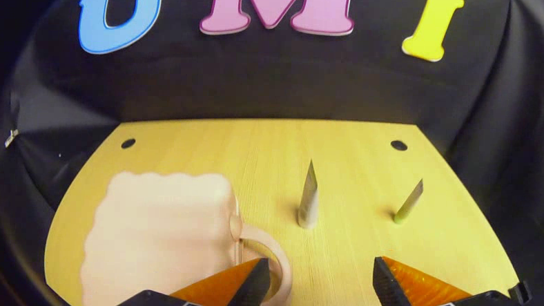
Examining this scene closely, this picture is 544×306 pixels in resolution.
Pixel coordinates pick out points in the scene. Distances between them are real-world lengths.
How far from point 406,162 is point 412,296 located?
55.8cm

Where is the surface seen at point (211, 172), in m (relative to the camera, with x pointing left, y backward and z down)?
(0.148, -0.520, 0.051)

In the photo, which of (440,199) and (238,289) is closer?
(238,289)

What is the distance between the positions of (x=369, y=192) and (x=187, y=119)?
60.3cm

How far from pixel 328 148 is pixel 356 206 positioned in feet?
0.69

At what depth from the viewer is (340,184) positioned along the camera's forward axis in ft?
1.58

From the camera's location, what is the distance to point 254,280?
11.2 cm

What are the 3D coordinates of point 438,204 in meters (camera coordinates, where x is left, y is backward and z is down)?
(-0.393, -0.406, 0.144)

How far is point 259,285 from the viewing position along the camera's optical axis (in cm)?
11.7

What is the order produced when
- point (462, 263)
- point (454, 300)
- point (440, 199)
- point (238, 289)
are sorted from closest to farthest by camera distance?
1. point (454, 300)
2. point (238, 289)
3. point (462, 263)
4. point (440, 199)

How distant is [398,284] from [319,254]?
29.1 cm

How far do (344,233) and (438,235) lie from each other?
0.22 meters

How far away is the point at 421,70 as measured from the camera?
0.48m

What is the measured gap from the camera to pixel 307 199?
335 mm

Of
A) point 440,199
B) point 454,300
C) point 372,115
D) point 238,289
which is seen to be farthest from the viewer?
point 372,115

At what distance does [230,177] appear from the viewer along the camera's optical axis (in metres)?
0.51

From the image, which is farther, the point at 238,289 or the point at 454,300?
the point at 238,289

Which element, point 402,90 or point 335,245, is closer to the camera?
point 335,245

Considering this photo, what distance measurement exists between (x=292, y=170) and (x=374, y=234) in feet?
0.82

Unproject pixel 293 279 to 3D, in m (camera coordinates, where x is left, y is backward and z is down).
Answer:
(-0.024, -0.313, 0.239)

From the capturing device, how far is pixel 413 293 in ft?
0.23

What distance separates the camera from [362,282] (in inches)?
11.60

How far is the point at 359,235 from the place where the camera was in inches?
14.56
